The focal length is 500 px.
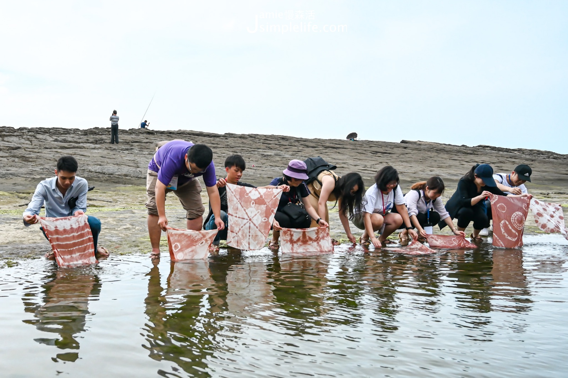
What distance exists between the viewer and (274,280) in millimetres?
4281

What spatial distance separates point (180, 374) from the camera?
2.22m

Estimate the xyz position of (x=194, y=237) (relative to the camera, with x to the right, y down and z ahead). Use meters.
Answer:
(-0.92, 0.50, 5.16)

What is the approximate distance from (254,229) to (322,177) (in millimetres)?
1036

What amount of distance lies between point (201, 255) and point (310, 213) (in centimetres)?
146

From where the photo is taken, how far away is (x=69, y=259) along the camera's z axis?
4711 mm

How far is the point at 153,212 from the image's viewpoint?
208 inches

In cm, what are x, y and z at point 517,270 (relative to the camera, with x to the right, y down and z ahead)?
(227, 79, 490)

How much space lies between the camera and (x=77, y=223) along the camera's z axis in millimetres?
4801

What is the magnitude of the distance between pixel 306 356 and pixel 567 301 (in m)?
2.26

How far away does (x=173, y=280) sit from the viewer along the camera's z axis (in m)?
4.14

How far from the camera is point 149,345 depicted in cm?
259

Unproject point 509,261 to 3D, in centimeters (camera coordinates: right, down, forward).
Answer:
(242, 78, 539)

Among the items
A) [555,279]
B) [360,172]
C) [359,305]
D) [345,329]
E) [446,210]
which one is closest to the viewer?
[345,329]

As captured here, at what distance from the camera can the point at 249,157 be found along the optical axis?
74.0 ft

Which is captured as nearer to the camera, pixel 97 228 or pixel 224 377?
pixel 224 377

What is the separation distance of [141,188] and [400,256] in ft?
32.7

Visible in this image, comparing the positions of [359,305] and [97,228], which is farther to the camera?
[97,228]

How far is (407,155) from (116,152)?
14.9 m

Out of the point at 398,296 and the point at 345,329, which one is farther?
the point at 398,296

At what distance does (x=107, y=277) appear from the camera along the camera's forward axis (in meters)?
4.23

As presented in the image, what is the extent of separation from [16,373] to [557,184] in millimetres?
22669

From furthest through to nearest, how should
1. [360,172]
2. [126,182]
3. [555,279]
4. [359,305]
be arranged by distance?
[360,172]
[126,182]
[555,279]
[359,305]
